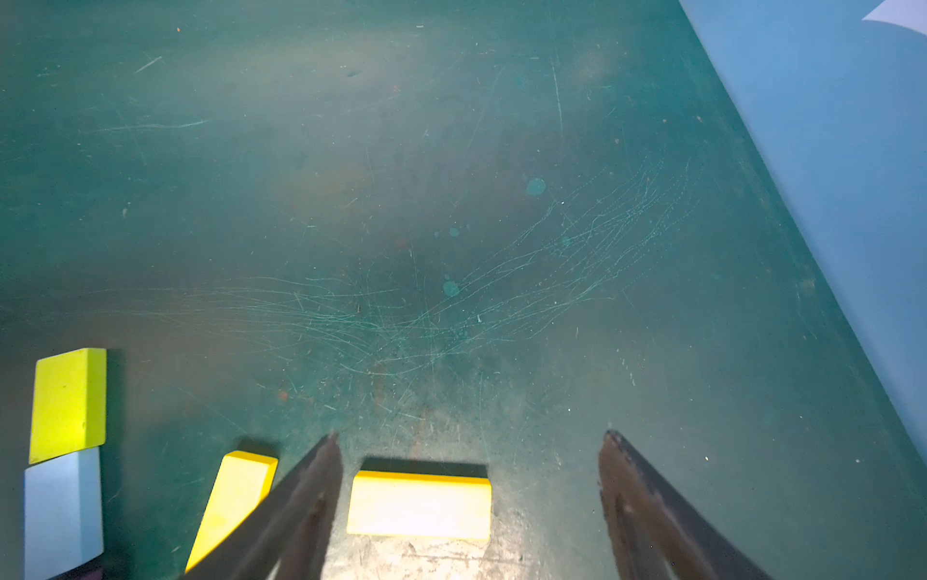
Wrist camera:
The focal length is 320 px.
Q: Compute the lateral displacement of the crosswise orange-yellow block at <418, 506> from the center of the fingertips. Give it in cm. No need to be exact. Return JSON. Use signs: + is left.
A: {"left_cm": 3}
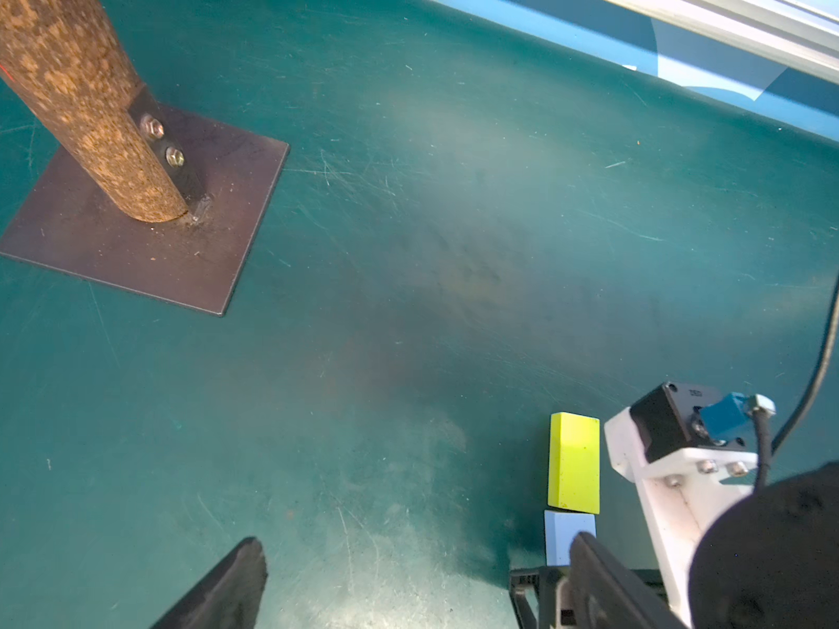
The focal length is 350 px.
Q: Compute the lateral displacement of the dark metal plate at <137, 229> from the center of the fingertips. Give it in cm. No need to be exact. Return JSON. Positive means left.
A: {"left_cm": 19}
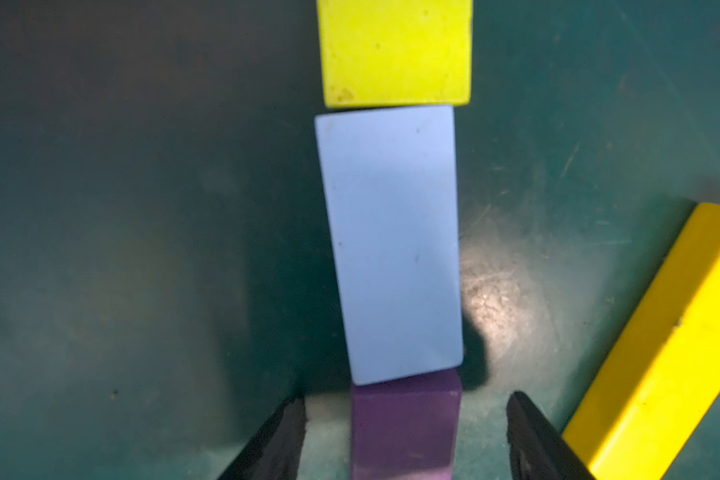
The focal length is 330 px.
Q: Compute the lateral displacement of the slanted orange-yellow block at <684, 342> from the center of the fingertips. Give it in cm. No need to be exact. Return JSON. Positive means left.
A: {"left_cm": -8}
